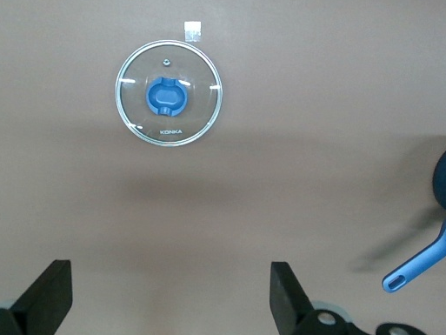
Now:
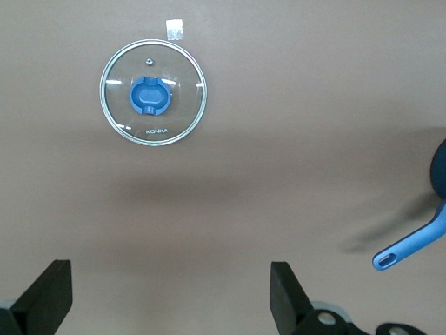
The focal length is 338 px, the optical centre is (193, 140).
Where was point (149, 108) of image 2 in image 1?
[165, 109]
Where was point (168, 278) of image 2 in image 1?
[175, 278]
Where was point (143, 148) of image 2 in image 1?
[156, 148]
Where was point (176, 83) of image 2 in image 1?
[191, 85]
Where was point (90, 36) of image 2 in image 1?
[108, 34]
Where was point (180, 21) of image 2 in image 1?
[198, 23]
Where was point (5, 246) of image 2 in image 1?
[14, 241]
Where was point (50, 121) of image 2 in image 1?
[65, 118]
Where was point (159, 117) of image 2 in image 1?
[173, 118]
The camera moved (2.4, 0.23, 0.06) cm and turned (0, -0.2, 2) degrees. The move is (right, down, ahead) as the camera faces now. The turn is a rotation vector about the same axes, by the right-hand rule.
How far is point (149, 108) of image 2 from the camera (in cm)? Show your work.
In image 1: (165, 109)
Lens distortion: small
Corrected for the turn = (165, 109) rotated by (0, 0.2, -2) degrees = (165, 110)
Shift in x = 165 - 149 = 16 px
Pixels from centre = 165 - 193 = -28 px
Depth = (focal length * move right - pixels from centre * move ahead) / shift = (338 * 2.4 - (-28) * 0.06) / 16 = (811.2 - (-1.68)) / 16 = 812.88 / 16 = 50.8 cm
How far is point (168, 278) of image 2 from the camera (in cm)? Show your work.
In image 1: (175, 278)
Lens distortion: small
Corrected for the turn = (175, 278) rotated by (0, 0.2, -2) degrees = (181, 279)
Shift in x = 181 - 168 = 13 px
Pixels from centre = 181 - 193 = -12 px
Depth = (focal length * move right - pixels from centre * move ahead) / shift = (338 * 2.4 - (-12) * 0.06) / 13 = (811.2 - (-0.72)) / 13 = 811.92 / 13 = 62.5 cm
